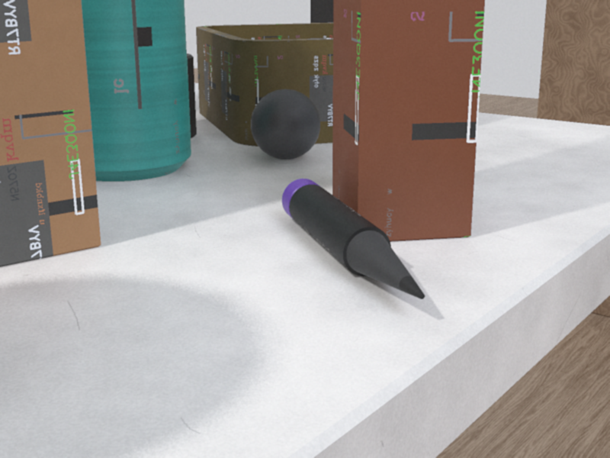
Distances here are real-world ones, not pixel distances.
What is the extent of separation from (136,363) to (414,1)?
138 mm

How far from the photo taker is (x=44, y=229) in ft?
0.838

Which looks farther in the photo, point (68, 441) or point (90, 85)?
point (90, 85)

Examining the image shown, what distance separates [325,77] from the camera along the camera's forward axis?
42.1 centimetres

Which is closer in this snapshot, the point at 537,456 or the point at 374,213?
the point at 374,213

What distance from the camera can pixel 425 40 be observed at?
0.254 m

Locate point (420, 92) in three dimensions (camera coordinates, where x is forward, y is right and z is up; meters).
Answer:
(0.259, 0.037, 0.043)

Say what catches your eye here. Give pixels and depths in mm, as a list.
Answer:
- ball (285, 124): 374 mm

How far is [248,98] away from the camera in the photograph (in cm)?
41.9

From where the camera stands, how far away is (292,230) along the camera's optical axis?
0.286 m

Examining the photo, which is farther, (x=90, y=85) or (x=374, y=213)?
(x=90, y=85)

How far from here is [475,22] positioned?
10.03 inches

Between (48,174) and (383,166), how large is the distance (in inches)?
4.15

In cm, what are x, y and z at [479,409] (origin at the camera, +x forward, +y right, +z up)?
(21.9, 4.7, -4.8)

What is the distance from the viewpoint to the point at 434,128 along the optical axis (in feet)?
0.862

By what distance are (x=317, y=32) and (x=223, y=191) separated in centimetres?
24.5

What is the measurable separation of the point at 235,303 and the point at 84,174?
2.88 inches

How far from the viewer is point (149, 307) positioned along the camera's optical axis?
0.220 metres
